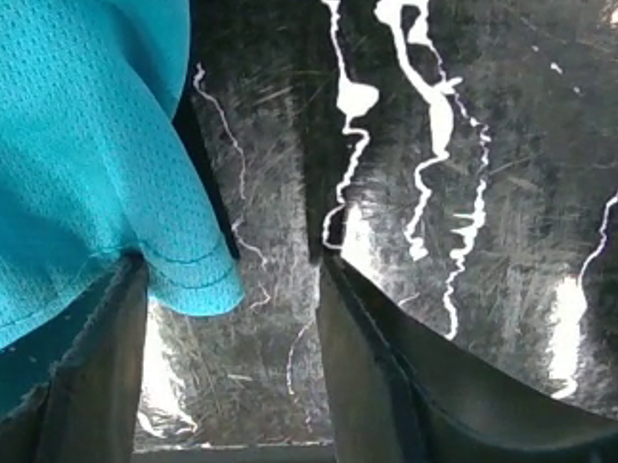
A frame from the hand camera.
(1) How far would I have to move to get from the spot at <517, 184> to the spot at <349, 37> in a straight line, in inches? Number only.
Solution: 1.8
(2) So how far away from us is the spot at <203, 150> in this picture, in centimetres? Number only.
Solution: 13.4
